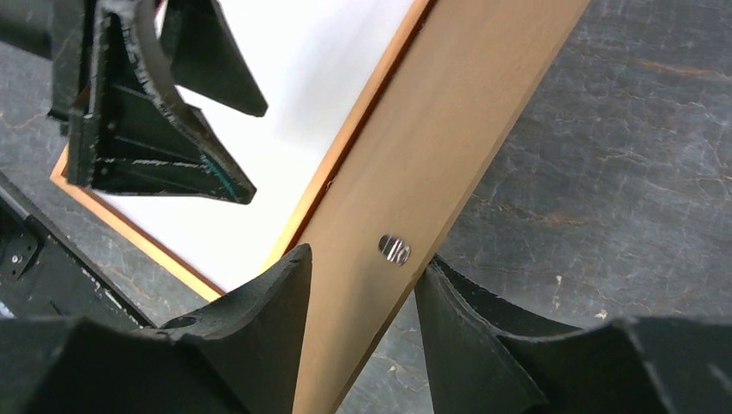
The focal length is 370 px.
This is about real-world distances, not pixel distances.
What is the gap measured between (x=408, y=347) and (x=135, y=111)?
12.61 inches

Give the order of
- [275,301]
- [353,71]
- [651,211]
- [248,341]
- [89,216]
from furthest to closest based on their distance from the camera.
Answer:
[89,216]
[353,71]
[651,211]
[275,301]
[248,341]

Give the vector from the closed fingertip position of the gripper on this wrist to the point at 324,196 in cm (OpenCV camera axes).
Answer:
(-4.1, -3.0, 24.7)

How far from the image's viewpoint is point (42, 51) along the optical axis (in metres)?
0.17

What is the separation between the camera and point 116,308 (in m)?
0.47

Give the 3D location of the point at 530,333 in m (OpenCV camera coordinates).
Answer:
(0.028, 0.021, 0.062)

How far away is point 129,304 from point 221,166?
37.3cm

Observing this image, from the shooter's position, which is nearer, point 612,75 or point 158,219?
point 612,75

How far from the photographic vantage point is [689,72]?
338 mm

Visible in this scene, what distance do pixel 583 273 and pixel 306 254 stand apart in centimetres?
31.5

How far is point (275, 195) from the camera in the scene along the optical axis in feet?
1.39

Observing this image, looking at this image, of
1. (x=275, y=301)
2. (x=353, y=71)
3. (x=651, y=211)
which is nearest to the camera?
(x=275, y=301)

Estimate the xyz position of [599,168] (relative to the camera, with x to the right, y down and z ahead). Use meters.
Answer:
(0.222, -0.038, 0.350)

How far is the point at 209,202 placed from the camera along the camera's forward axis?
0.44 m

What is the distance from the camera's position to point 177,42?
234mm

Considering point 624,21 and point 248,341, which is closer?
point 248,341

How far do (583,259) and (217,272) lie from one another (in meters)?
0.39

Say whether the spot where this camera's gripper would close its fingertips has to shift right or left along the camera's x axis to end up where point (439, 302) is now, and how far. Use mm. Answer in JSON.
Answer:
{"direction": "right", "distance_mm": 21}

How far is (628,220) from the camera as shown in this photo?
342 millimetres

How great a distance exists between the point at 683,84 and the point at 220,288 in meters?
0.51

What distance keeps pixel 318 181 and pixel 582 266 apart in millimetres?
270

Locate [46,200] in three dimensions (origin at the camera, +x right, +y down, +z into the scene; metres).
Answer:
(-0.434, -0.011, 0.504)

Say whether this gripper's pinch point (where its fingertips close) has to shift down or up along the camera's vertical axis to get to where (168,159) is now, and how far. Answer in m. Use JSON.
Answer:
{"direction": "up", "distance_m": 0.042}

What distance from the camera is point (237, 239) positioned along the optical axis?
43.2 centimetres

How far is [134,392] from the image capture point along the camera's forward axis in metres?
0.04

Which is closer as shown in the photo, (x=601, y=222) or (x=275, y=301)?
(x=275, y=301)

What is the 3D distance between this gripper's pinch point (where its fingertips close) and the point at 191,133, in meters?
0.10
